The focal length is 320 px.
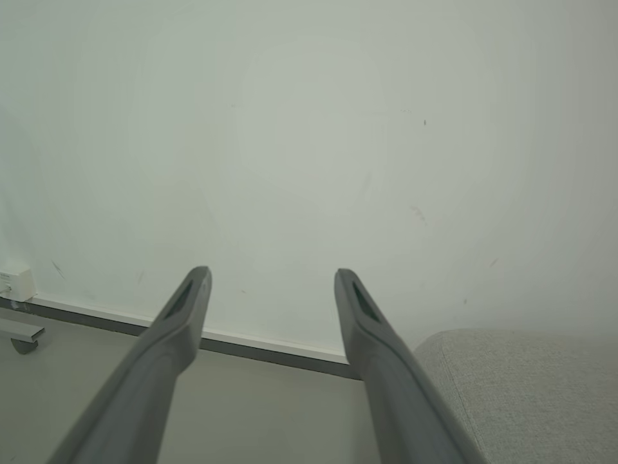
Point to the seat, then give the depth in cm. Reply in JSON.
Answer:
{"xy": [561, 392], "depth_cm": 31.1}

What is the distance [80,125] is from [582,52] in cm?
92.8

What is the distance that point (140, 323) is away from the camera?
2.567 feet

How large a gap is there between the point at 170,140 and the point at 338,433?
69.5 centimetres

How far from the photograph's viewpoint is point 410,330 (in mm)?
700

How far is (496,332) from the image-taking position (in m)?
0.426

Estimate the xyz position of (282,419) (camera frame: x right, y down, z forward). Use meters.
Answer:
(-0.056, 0.396, 0.628)

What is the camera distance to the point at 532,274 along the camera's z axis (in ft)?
2.068

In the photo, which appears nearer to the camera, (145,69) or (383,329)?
(383,329)

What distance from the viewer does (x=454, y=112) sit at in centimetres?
56.6

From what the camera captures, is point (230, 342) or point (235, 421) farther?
point (230, 342)

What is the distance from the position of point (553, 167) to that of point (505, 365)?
387 mm

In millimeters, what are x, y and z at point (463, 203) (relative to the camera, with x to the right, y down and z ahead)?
(279, -50, 608)

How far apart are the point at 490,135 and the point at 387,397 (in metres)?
0.612

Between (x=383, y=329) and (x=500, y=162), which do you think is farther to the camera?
(x=500, y=162)

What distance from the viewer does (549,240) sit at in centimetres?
60.8

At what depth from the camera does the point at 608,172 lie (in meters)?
0.561

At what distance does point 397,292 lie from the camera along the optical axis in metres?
0.678
